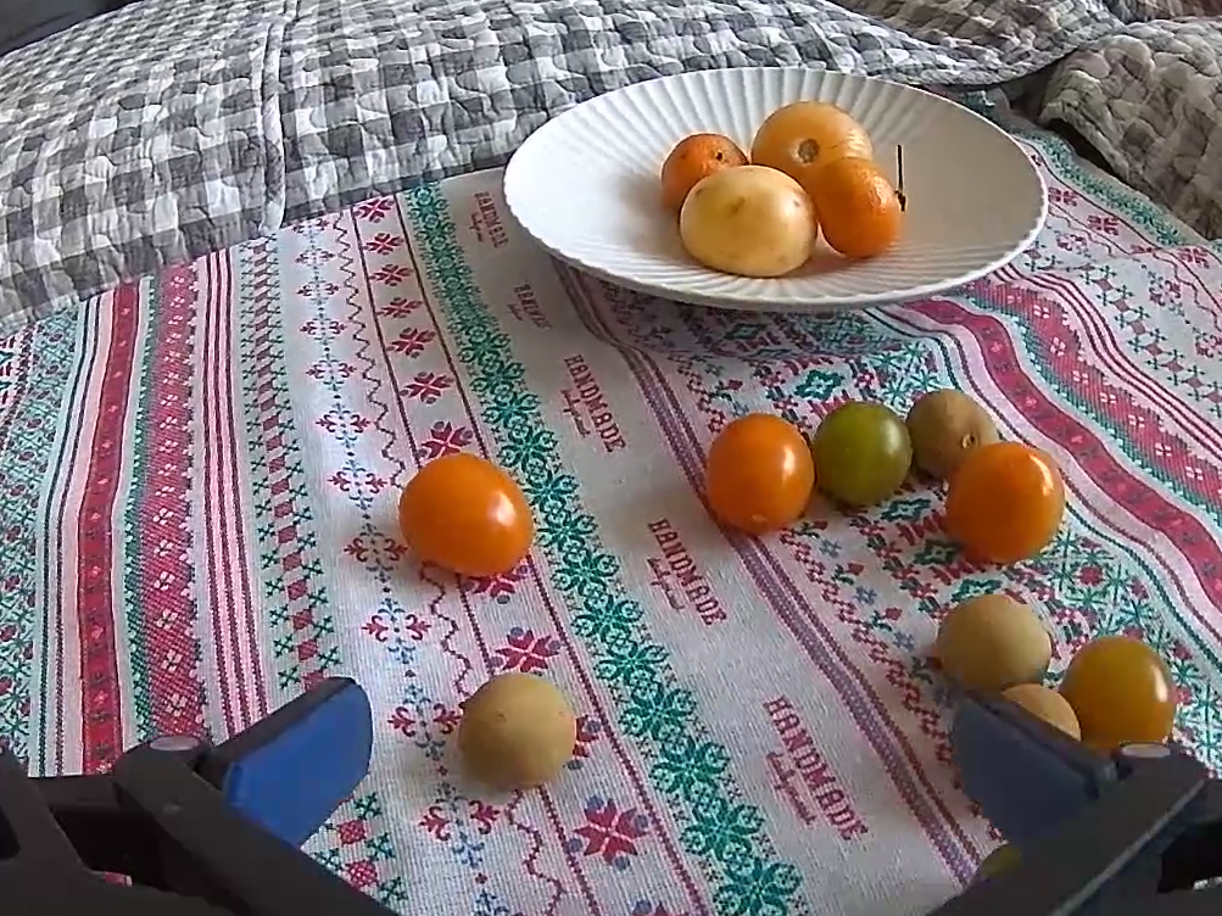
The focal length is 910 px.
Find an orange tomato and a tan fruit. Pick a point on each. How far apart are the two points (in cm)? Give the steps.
Orange tomato: at (462, 514), depth: about 23.9 cm
Tan fruit: at (747, 218), depth: about 31.6 cm
Gap in the image plane: about 13.3 cm
Depth gap = 31.6 - 23.9 = 7.7 cm
Straight-line distance = sqrt(gap in the image plane^2 + depth gap^2) = sqrt(13.3^2 + 7.7^2) = 15.4 cm
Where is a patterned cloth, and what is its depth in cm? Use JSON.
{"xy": [130, 520], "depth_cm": 26.2}
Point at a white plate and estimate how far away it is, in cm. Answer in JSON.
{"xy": [584, 190], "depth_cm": 36.0}
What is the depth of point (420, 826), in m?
0.192
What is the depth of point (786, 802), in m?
0.201
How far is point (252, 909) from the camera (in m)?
0.064
